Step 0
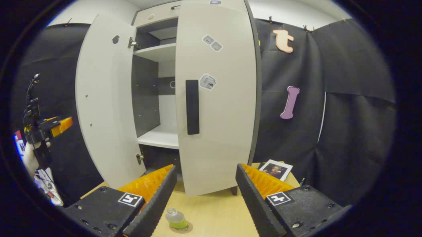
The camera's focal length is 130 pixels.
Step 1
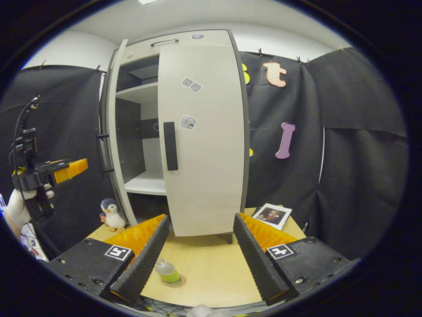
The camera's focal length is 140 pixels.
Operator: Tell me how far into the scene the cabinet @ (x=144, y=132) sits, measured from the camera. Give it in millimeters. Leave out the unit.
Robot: 670
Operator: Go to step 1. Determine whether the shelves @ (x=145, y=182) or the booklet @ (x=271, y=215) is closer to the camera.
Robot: shelves
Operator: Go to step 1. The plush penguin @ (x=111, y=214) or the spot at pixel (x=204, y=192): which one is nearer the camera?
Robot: spot at pixel (x=204, y=192)
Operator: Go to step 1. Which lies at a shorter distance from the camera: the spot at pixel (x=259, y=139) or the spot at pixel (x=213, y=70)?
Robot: spot at pixel (x=213, y=70)
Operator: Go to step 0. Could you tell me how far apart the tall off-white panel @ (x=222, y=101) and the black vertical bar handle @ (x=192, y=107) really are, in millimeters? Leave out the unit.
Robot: 96
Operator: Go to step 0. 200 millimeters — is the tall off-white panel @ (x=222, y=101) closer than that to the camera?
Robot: No.
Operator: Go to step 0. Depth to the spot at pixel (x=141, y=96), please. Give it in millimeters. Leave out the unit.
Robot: 519
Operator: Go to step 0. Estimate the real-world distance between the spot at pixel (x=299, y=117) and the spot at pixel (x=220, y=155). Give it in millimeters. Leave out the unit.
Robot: 880
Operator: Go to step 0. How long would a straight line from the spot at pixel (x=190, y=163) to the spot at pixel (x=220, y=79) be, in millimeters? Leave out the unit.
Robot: 294
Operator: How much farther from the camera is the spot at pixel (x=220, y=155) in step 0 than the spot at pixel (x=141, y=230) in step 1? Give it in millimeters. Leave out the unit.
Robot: 313
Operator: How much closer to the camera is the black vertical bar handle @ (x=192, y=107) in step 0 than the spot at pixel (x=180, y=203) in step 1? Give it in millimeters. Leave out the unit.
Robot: 136
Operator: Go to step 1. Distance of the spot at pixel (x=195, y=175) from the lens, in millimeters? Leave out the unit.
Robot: 426
